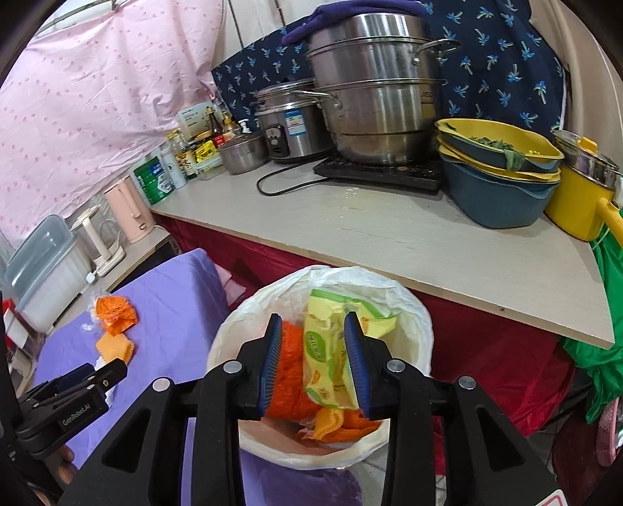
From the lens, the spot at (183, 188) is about 87.4 centimetres away.
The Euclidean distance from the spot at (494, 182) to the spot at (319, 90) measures 34.9 centimetres.
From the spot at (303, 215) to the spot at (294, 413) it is 33.6 centimetres.
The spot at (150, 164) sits 75.8 centimetres from the camera.
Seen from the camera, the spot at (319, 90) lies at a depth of 37.9 centimetres.
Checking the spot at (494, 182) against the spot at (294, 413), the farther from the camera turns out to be the spot at (294, 413).
